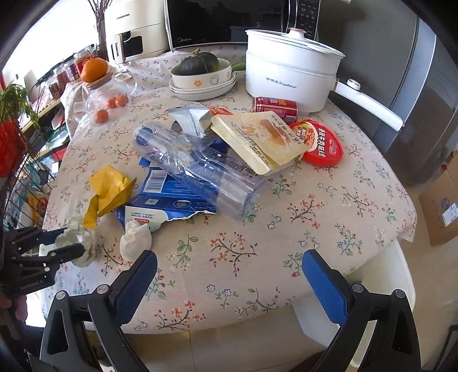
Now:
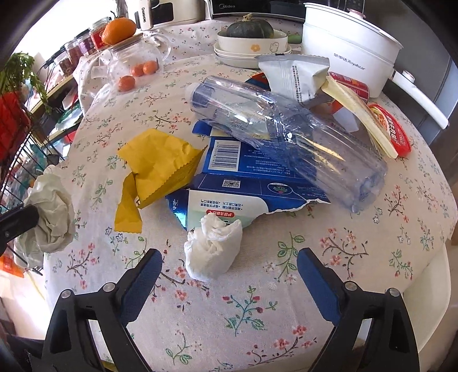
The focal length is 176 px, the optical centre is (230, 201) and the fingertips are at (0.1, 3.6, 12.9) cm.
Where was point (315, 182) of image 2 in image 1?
[206, 199]
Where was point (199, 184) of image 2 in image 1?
[133, 202]
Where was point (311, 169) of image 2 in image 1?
[200, 190]
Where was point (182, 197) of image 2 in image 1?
[123, 211]
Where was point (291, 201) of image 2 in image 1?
[184, 212]
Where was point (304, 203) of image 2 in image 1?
[193, 213]
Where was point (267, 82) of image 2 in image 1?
[180, 126]
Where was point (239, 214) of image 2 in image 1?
[151, 221]
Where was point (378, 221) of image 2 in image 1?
[273, 227]
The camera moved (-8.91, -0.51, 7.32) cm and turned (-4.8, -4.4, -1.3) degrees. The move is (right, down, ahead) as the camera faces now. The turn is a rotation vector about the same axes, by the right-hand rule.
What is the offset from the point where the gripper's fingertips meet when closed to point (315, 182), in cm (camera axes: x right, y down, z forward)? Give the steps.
Match in image 1: (206, 199)
Lens distortion: too large to triangulate
Depth by eye ~ 14.6 cm
Right of the camera ~ 7.7 cm
Down from the camera ~ -1.7 cm
Offset = (right, down, depth) - fingertips = (7.7, -1.7, 14.6) - (0.1, 3.6, 12.9) = (7.6, -5.3, 1.7) cm
Between the fingers? no
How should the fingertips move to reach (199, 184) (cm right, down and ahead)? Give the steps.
Match in image 1: (133, 202)
Lens distortion: too large to triangulate
Depth by eye ~ 15.1 cm
Right of the camera = (x - centre x) * depth / focal length = (199 - 230) * 15.1 / 176 = -2.7 cm
Down from the camera = (y - centre y) * depth / focal length = (184 - 201) * 15.1 / 176 = -1.5 cm
Offset = (right, down, depth) - fingertips = (-2.7, -1.5, 15.1) - (0.1, 3.6, 12.9) = (-2.8, -5.1, 2.2) cm
Between the fingers? no
